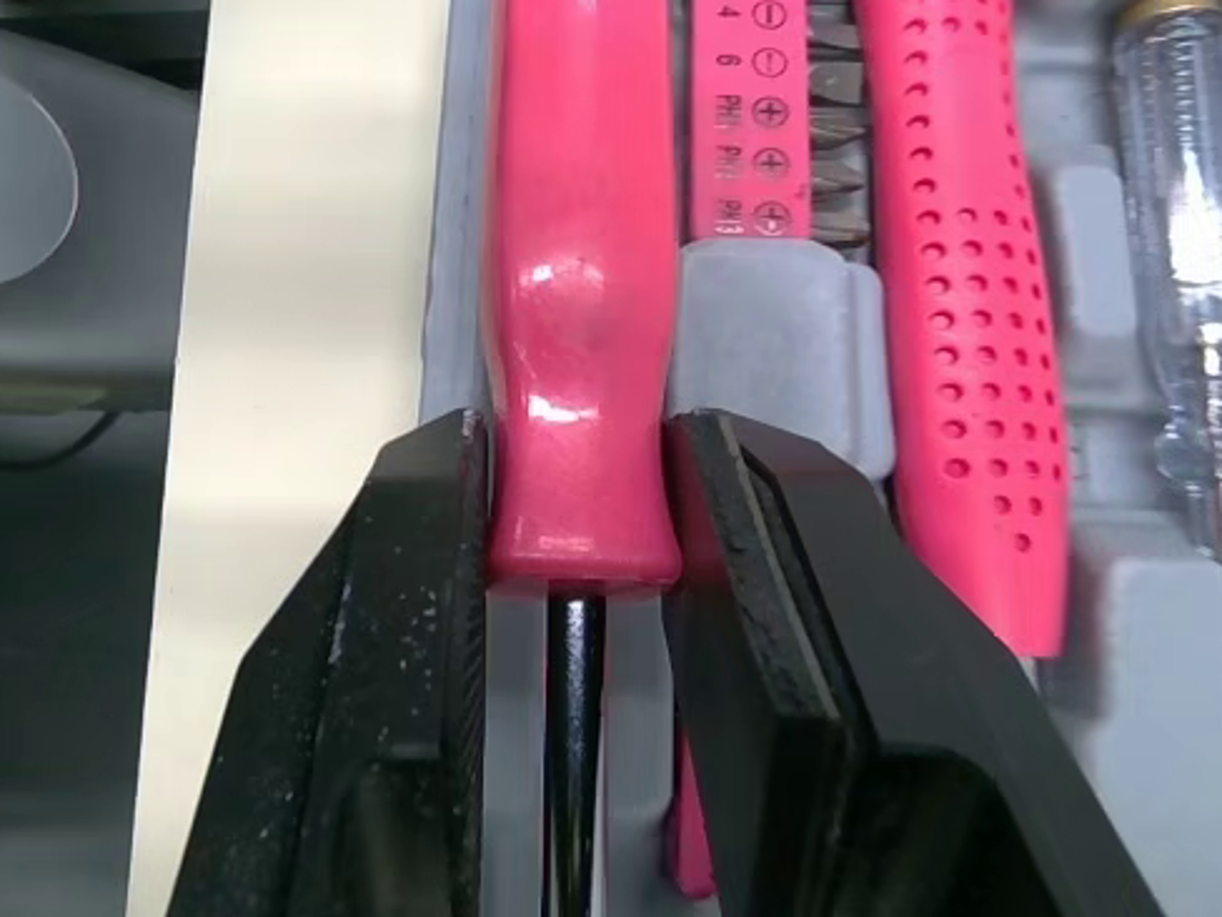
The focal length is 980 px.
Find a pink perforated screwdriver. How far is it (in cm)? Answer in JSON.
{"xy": [962, 231], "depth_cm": 12.2}
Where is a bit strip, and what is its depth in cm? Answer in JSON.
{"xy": [775, 106], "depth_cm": 13.1}
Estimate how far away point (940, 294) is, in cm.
12.1
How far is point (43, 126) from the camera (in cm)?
23.1
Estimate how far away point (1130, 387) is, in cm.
12.5
